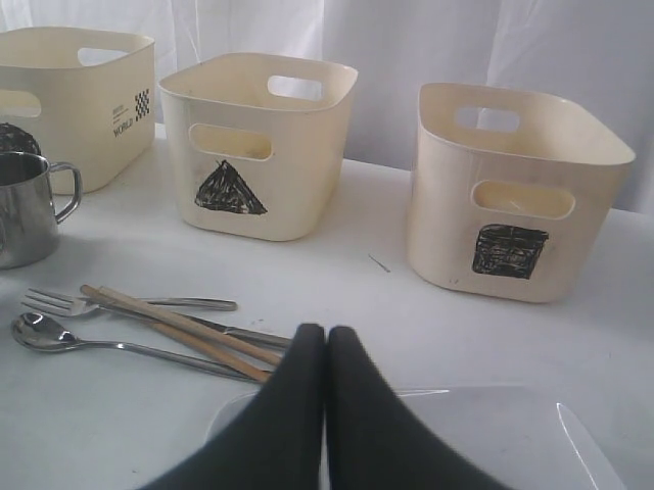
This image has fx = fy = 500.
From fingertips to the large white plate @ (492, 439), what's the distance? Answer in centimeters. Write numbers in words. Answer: Twenty-six centimetres.
